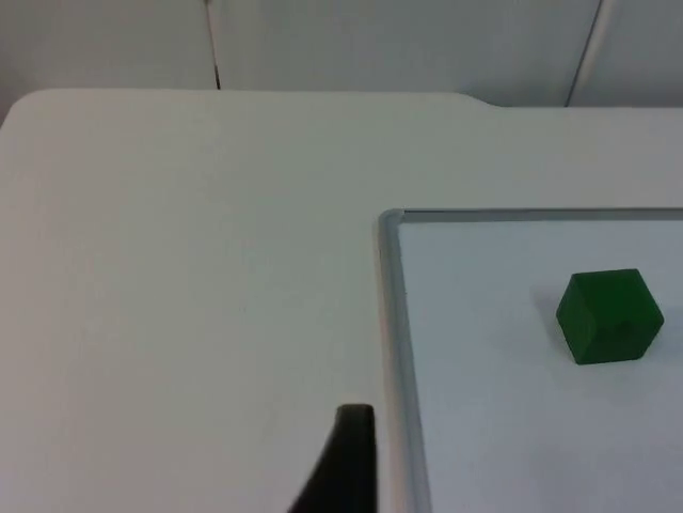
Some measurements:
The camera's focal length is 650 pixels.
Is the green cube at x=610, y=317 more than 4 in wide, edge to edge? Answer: nope
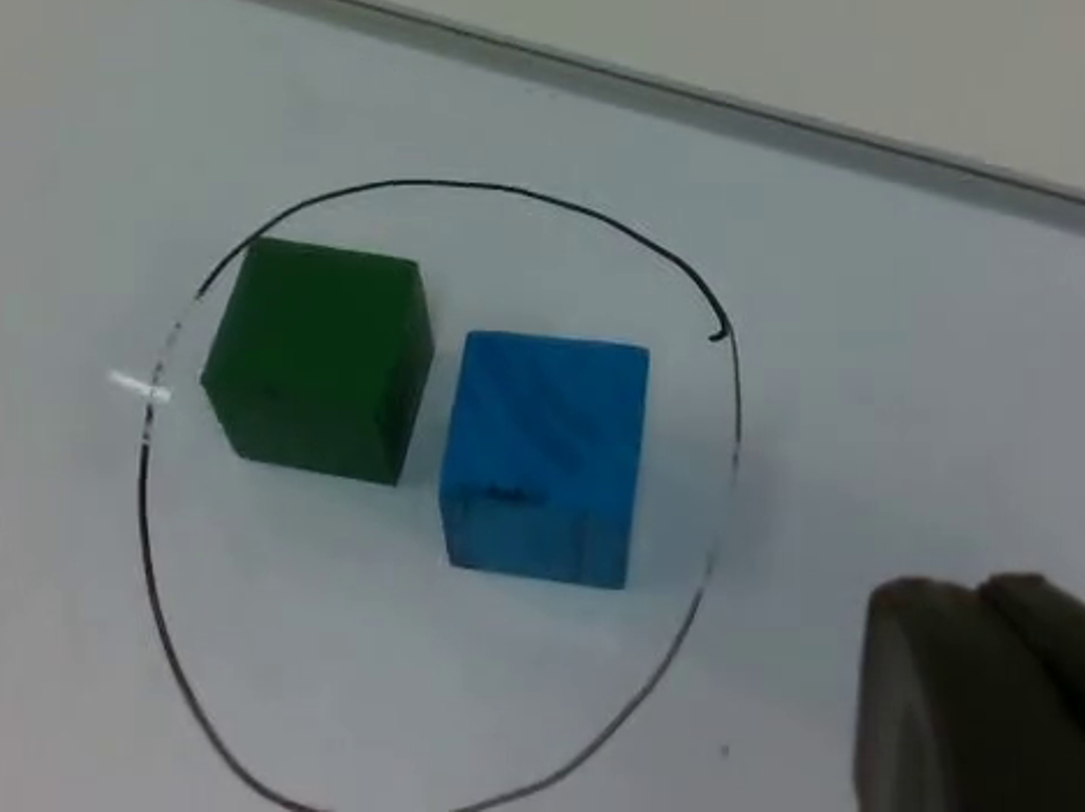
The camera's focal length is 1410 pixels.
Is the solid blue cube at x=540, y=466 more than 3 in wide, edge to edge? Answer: nope
